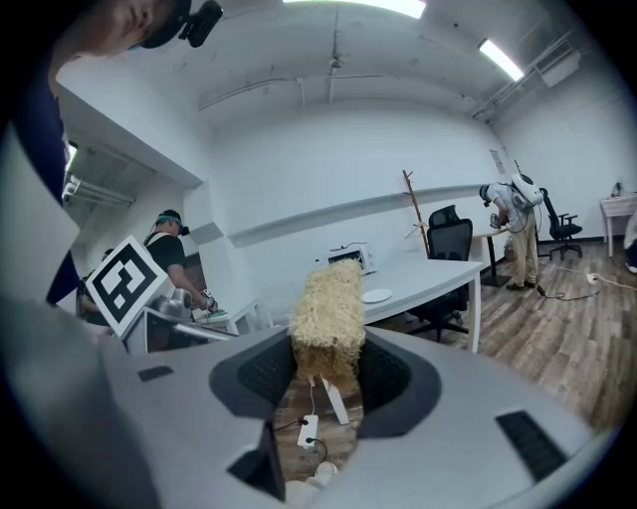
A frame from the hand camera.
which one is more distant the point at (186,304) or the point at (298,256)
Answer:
point at (298,256)
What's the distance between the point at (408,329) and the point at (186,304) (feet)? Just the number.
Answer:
6
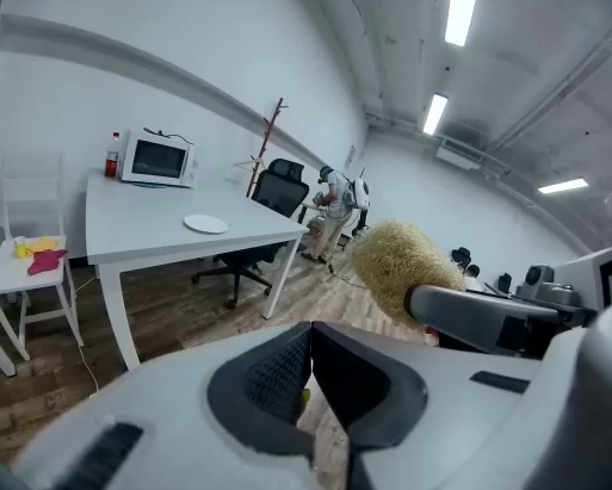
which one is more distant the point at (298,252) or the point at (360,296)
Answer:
point at (298,252)
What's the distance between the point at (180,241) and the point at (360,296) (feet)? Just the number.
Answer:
7
